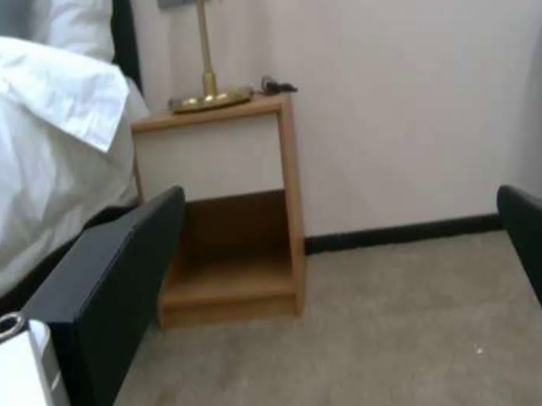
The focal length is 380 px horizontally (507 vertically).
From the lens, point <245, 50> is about 4 ft away.
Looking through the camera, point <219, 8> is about 4 ft away.
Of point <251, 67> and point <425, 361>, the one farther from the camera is point <251, 67>.
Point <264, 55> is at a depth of 4 ft.
